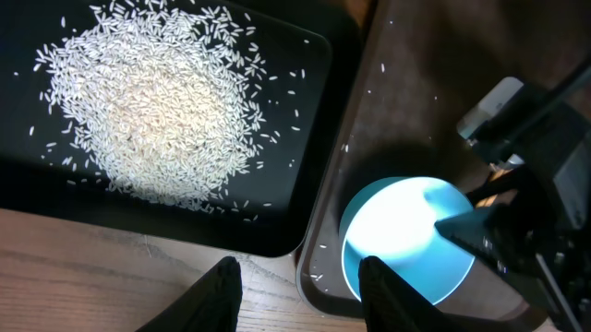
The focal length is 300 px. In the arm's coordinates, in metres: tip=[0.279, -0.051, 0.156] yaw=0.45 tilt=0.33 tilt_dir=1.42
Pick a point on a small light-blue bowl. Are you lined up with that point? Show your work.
Small light-blue bowl: at (434, 266)
Going straight down, the gripper lands at: (259, 170)
Offset right in the picture ≈ 0.159 m
Offset up in the picture ≈ -0.090 m
Picture right, in the arm's axes = (cos(yaw), sin(yaw)) = (cos(0.45), sin(0.45)) = (0.900, 0.435)
Picture up, in the arm's axes = (-sin(yaw), cos(yaw)) = (-0.435, 0.900)
Move = offset right · picture right + offset up · picture up = 0.159 · (0.900, 0.435) + (-0.090) · (-0.435, 0.900) = (0.182, -0.012) m
Target = tip + move = (0.279, -0.051) + (0.182, -0.012) = (0.461, -0.063) m
Length of the move = √(0.182² + (-0.012)²) = 0.182 m
Lined up (within 0.02 m)? 0.182 ≥ 0.02, so no
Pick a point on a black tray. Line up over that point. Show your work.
Black tray: at (38, 194)
Going straight down, the gripper lands at: (259, 170)
Offset right in the picture ≈ -0.162 m
Offset up in the picture ≈ -0.012 m
Picture right, in the arm's axes = (cos(yaw), sin(yaw)) = (cos(0.45), sin(0.45)) = (0.900, 0.435)
Picture up, in the arm's axes = (-sin(yaw), cos(yaw)) = (-0.435, 0.900)
Move = offset right · picture right + offset up · picture up = -0.162 · (0.900, 0.435) + (-0.012) · (-0.435, 0.900) = (-0.141, -0.081) m
Target = tip + move = (0.279, -0.051) + (-0.141, -0.081) = (0.138, -0.132) m
Length of the move = √((-0.141)² + (-0.081)²) = 0.163 m
Lined up before the move (within 0.02 m)? 0.163 ≥ 0.02, so no
